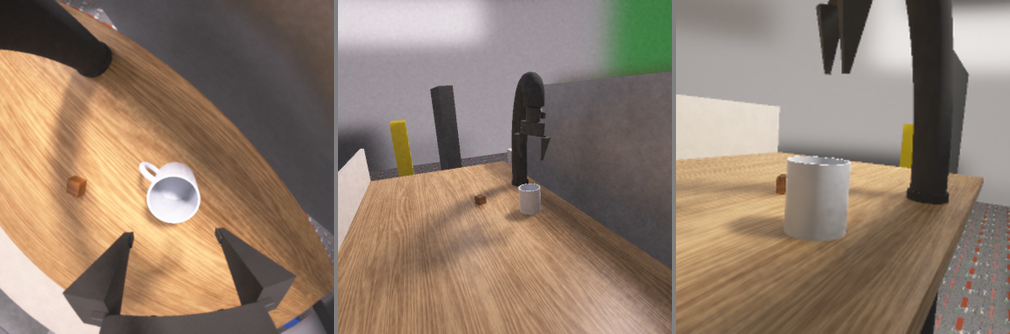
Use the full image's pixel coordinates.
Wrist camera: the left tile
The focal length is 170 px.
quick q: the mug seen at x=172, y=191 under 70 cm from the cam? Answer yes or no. yes
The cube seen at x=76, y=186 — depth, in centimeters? Estimated at 35.6 cm.
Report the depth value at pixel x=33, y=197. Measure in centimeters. 42.1 cm or so.
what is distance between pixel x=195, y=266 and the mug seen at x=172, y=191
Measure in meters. It's about 0.242 m.
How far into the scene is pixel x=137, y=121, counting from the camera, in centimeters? Maybe 35.1 cm.
